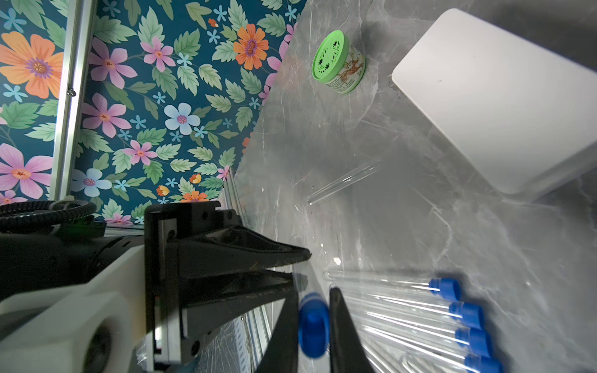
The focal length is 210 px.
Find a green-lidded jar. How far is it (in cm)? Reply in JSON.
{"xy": [339, 61], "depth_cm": 28.1}
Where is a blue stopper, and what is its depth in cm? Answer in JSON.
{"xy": [313, 314], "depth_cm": 9.0}
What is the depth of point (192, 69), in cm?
55.7
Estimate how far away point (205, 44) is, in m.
0.539
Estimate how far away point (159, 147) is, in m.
0.627
